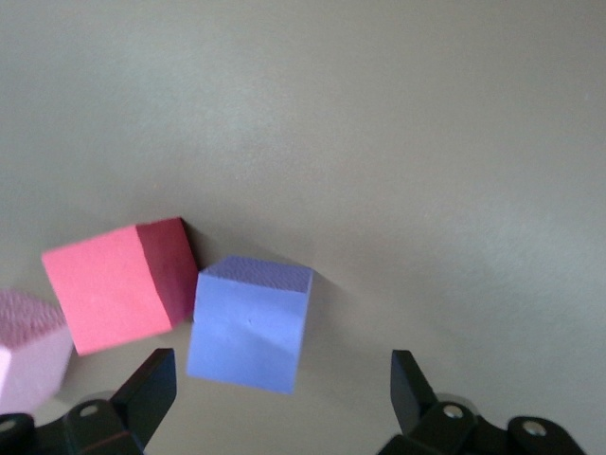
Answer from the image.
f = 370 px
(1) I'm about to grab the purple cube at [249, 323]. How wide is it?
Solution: 0.061 meters, roughly.
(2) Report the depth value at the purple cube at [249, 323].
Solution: Around 0.199 meters.
